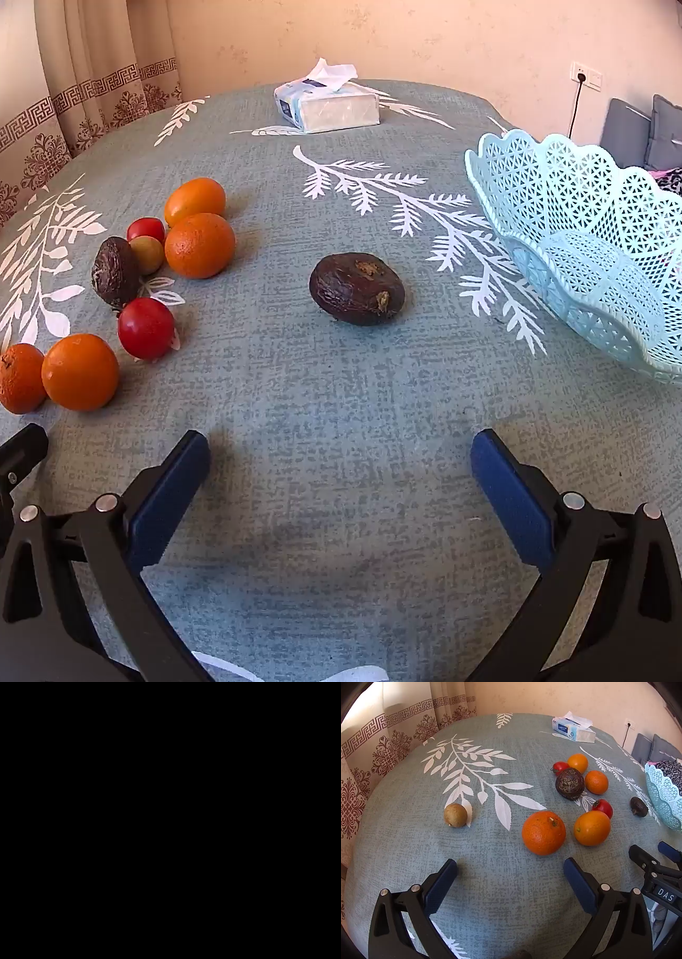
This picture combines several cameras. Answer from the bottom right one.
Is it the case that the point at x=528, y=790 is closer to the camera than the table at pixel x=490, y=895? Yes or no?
No
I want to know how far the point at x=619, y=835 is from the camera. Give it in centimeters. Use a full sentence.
In this image, the depth of the point at x=619, y=835 is roughly 12.3 cm.
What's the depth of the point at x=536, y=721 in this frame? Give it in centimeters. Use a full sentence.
The point at x=536, y=721 has a depth from the camera of 36.9 cm.
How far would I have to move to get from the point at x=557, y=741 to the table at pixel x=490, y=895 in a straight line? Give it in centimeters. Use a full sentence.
The point at x=557, y=741 and the table at pixel x=490, y=895 sit about 34.3 cm from each other.
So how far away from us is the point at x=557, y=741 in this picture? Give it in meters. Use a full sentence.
In camera coordinates, the point at x=557, y=741 has a depth of 0.270 m.
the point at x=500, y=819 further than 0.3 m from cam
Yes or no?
No
